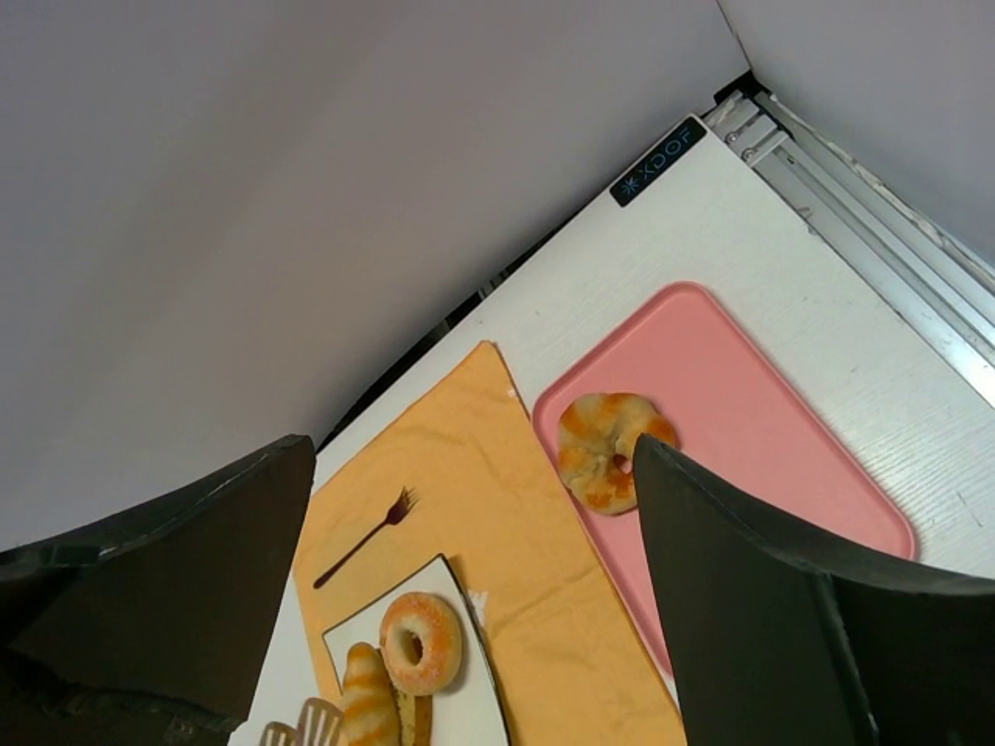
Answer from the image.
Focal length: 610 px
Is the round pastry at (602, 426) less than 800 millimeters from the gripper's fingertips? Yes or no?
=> yes
